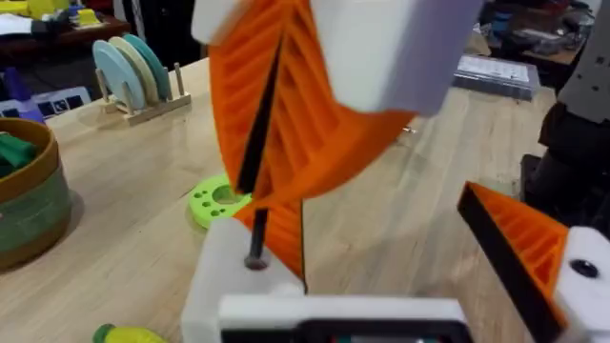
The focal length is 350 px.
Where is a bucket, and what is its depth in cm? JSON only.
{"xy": [33, 204], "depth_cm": 31.8}
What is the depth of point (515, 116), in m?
0.676
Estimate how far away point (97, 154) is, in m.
0.494
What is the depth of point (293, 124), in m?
0.123
